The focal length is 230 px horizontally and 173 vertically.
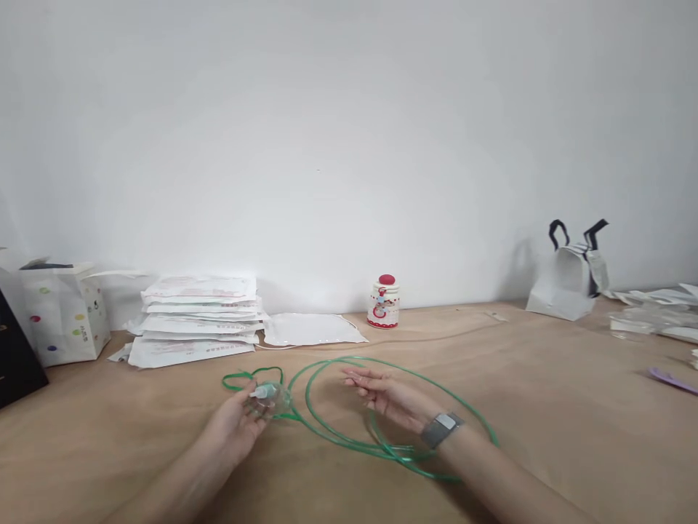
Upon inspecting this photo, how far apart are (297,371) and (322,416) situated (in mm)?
104

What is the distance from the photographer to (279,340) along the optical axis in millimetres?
495

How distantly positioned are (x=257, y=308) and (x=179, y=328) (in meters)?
0.168

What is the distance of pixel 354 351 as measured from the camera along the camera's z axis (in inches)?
20.85

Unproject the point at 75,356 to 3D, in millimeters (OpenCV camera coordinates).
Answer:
(-547, 256, 330)

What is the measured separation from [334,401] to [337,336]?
198 mm

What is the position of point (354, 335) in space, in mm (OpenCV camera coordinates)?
(7, 241, 591)

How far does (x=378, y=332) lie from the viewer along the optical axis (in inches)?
24.90

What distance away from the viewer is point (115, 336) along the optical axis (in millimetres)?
451

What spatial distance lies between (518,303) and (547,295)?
0.115 metres

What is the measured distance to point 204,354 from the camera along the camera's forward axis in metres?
0.418

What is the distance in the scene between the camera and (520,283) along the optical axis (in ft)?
3.224

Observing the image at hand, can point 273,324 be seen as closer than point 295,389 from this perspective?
No

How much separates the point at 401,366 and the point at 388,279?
258mm

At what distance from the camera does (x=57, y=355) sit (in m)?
0.312

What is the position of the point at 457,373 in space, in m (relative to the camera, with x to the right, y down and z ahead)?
(0.198, 0.287, 0.522)

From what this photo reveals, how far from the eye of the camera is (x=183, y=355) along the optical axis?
39.7 centimetres

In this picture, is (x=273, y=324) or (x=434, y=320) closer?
(x=273, y=324)

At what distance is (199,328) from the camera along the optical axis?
0.403m

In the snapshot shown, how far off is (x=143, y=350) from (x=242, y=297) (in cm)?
25.0
